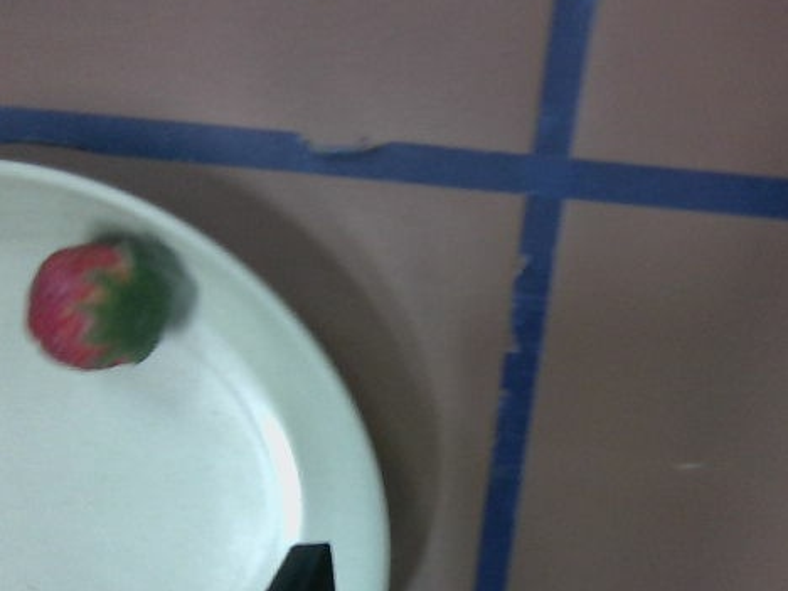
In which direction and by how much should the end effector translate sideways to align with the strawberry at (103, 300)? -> 109 mm left
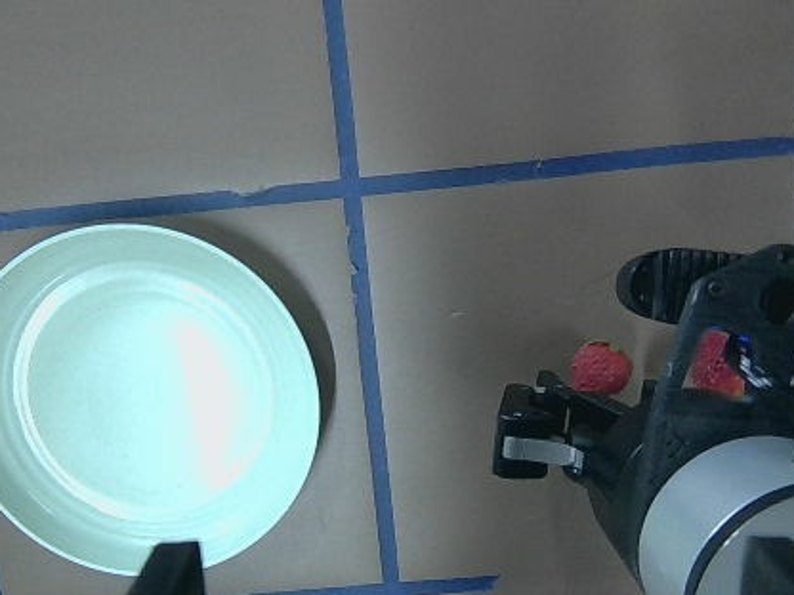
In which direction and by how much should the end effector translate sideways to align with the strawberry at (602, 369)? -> 85 mm right
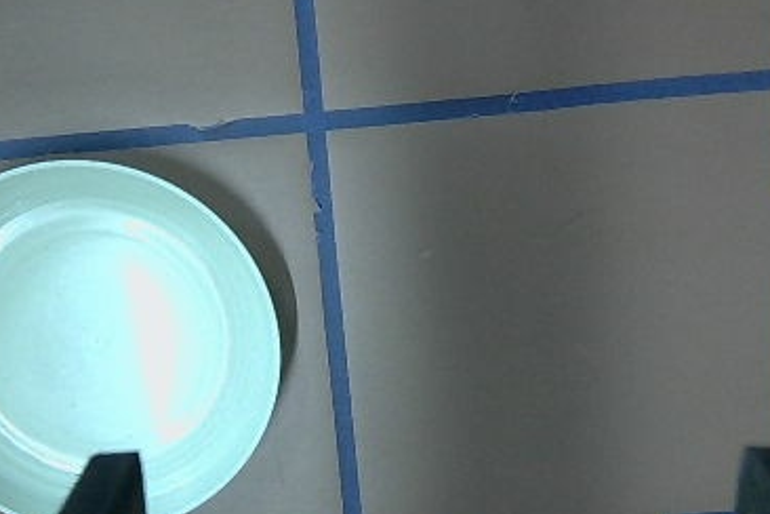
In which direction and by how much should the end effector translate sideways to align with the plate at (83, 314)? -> 167 mm left
